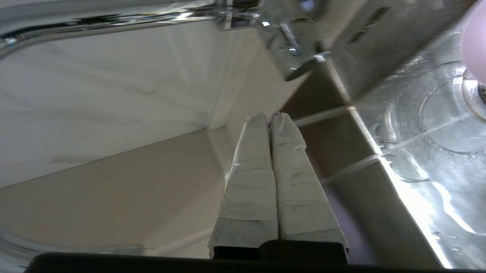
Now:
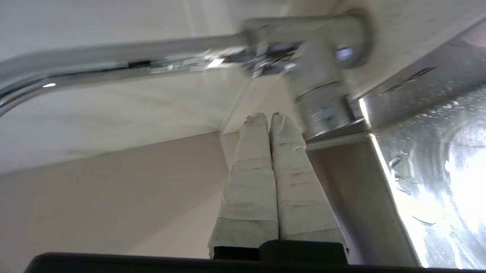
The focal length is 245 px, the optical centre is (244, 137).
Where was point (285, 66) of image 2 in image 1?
[252, 16]
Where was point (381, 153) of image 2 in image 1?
[364, 126]
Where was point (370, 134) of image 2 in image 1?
[349, 107]
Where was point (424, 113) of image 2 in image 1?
[395, 75]
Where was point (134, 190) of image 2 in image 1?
[126, 194]
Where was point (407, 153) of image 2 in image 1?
[386, 117]
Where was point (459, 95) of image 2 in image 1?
[422, 49]
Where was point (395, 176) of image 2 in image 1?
[380, 142]
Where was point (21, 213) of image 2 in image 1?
[10, 232]
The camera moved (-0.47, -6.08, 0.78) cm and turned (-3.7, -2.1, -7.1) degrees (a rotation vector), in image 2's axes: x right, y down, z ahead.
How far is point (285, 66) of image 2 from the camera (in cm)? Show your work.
Same point in image 1: (252, 16)
Lens distortion: small
Without the rotation = (252, 16) rotated by (3.7, 2.1, 7.1) degrees = (278, -2)
Disparity in y = -2 - 66 = -68 px
Pixels from centre = -2 - 137 = -139 px
Depth = (focal length * move down - pixels from centre * move ahead) / disparity = (245 * (-6.08) - (-139) * 0.78) / (-68) = (-1489.6 - (-108.42)) / (-68) = -1381.18 / (-68) = 20.3 cm
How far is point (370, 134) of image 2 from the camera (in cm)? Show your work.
Same point in image 1: (349, 107)
Lens distortion: small
Without the rotation = (349, 107) rotated by (3.7, 2.1, 7.1) degrees = (365, 104)
Disparity in y = 104 - 134 = -30 px
Pixels from centre = 104 - 137 = -33 px
Depth = (focal length * move down - pixels from centre * move ahead) / disparity = (245 * (-6.08) - (-33) * 0.78) / (-30) = (-1489.6 - (-25.74)) / (-30) = -1463.86 / (-30) = 48.8 cm
